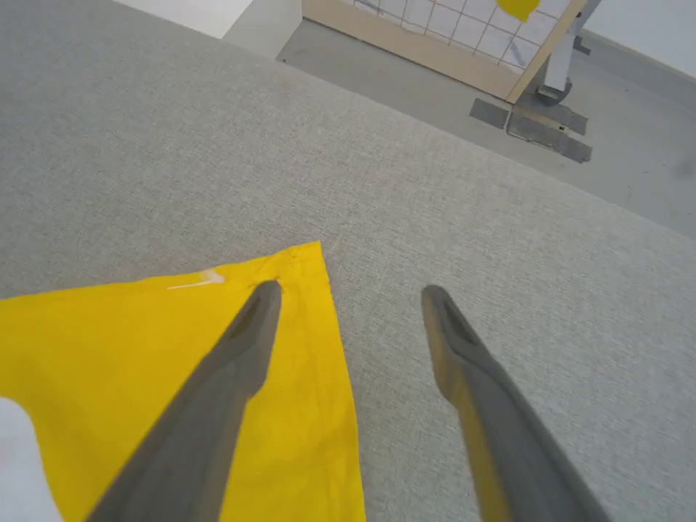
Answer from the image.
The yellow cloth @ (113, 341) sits 18 cm from the camera.
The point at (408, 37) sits 71 cm from the camera.
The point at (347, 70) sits 74 cm from the camera.
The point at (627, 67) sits 78 cm from the camera.
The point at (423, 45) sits 71 cm from the camera.
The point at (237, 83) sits 26 cm from the camera.
